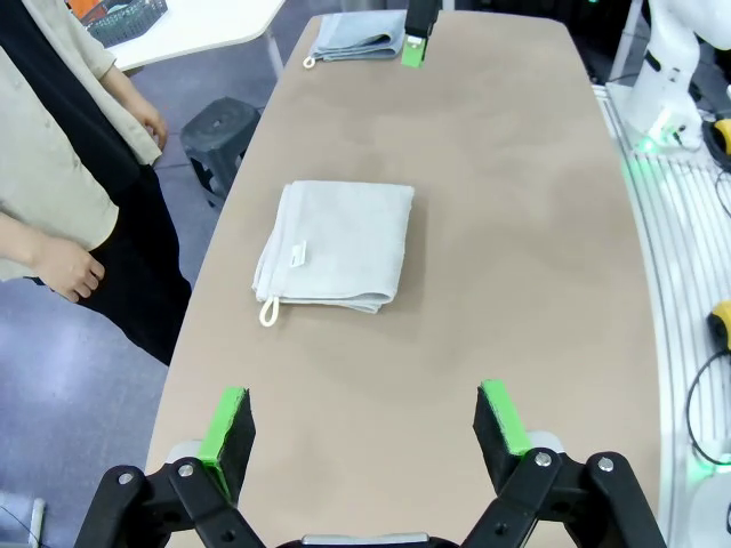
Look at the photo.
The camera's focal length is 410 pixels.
Question: Give me the depth of the blue-grey towel near (356, 34). Measure in metres.
Answer: About 0.736m from the camera.

Question: the depth at point (555, 15) in metres?
Answer: It's 1.749m away.

Question: Let me check the distance from point (57, 51) to the blue-grey towel near (356, 34). Measure in metres.
Answer: Roughly 0.583m.

Question: Is the separation between point (431, 129) and the camera under 0.24m? Reply YES or NO.
Answer: NO.

